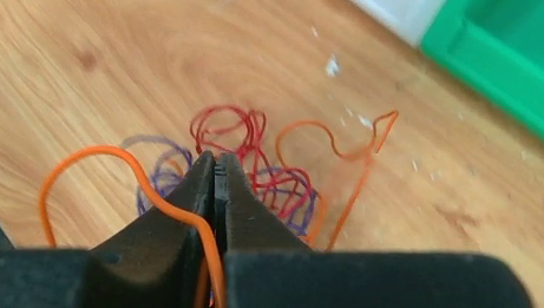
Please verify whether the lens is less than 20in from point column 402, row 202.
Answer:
yes
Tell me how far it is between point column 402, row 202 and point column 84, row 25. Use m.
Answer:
0.253
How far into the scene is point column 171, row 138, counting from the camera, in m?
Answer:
0.326
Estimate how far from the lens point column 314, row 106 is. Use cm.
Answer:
31.7
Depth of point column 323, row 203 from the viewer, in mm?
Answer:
301
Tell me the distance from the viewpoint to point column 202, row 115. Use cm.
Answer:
32.7
